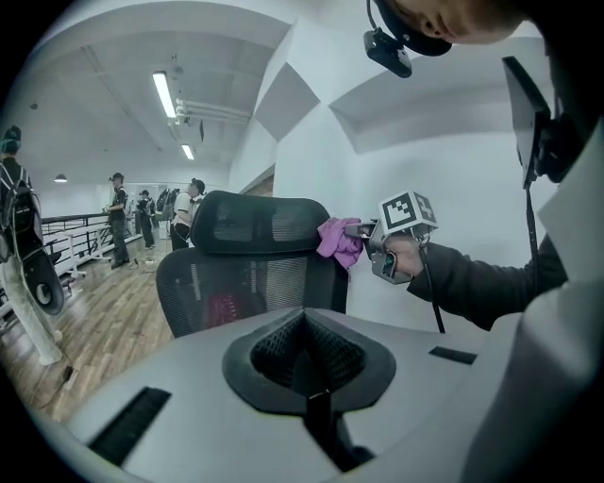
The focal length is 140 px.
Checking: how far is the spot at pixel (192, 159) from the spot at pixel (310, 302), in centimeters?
550.3 cm
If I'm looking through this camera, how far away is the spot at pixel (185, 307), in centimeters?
22.9 cm
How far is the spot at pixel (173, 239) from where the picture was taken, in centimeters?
145.1 cm
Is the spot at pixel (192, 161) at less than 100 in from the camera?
No
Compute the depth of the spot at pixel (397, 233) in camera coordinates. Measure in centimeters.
22.6 cm
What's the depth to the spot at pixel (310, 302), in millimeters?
402 mm
